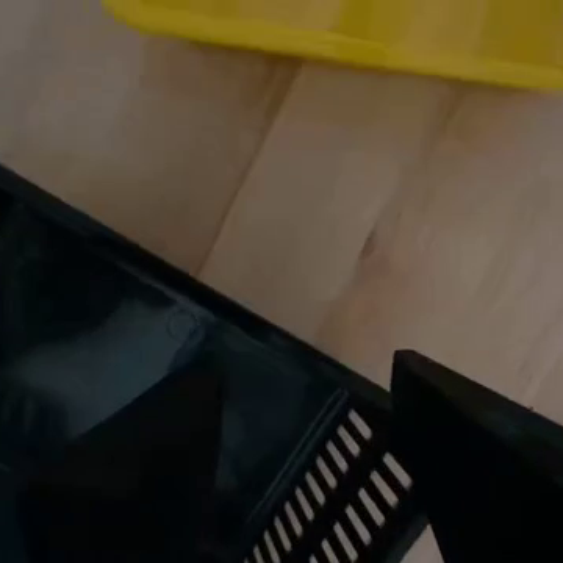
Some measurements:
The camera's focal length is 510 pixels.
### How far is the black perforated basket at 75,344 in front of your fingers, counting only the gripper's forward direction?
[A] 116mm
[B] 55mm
[B]

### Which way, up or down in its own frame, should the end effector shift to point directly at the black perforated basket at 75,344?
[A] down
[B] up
[A]

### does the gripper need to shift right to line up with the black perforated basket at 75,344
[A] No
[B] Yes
[A]

